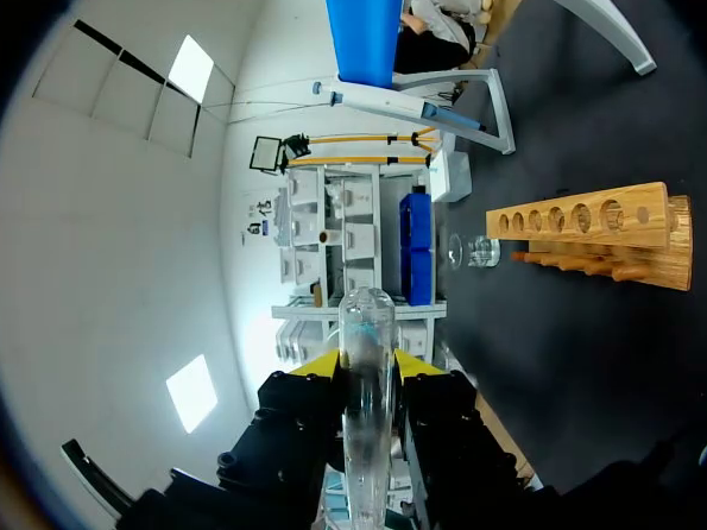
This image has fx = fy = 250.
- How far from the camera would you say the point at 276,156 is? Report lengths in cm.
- 165.0 centimeters
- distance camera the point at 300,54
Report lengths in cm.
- 221.4 centimeters
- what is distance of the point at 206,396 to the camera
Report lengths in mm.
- 1919 millimeters
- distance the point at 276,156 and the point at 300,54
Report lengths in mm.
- 1875 millimeters
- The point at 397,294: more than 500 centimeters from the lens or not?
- Nope
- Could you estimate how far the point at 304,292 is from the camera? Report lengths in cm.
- 248.9 centimeters
